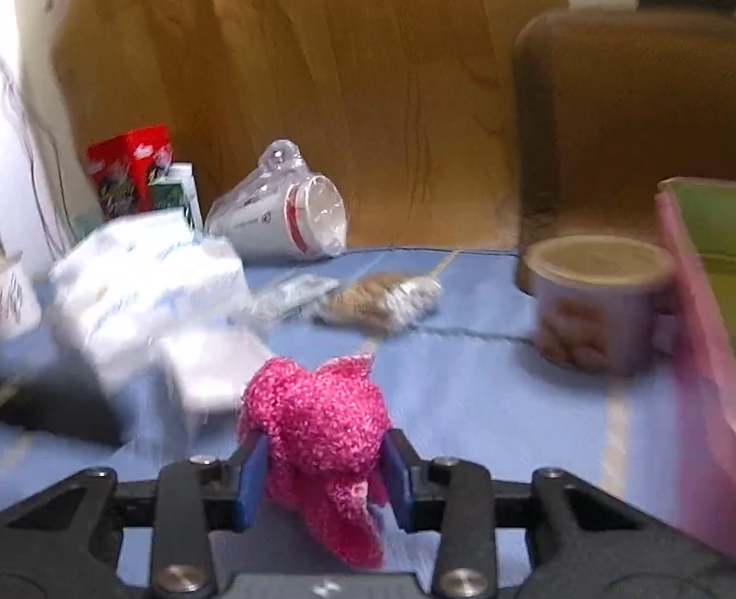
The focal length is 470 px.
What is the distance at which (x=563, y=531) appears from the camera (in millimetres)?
66

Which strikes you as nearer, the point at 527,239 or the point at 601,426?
the point at 601,426

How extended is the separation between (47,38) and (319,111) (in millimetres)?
570

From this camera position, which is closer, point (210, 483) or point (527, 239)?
point (210, 483)

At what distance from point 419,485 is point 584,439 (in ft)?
0.455

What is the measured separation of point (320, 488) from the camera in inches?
4.94

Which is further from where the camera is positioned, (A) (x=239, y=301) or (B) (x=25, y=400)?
(A) (x=239, y=301)

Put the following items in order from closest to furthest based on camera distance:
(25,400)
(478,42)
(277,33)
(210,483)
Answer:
(210,483), (25,400), (478,42), (277,33)

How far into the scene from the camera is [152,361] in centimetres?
32.3

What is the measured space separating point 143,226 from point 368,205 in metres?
0.274

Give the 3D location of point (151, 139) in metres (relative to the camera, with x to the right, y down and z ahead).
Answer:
(-0.269, -0.207, 0.542)

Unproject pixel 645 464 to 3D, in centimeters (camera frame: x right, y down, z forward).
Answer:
(12.2, 6.8, 17.3)

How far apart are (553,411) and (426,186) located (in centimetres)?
35.4

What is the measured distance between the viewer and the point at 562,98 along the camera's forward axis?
1.327 feet

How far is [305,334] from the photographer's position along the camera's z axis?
340 millimetres

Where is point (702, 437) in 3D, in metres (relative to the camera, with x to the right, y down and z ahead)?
(0.113, 0.044, 0.128)

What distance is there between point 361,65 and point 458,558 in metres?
0.525

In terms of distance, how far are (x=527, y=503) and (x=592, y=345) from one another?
0.178 m

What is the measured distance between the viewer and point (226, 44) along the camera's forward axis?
53.5 centimetres

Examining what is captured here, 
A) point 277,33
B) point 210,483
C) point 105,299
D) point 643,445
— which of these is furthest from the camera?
point 277,33

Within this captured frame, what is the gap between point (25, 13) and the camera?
24.57 inches

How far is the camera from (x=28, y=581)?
4.4cm

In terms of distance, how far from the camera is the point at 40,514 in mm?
64
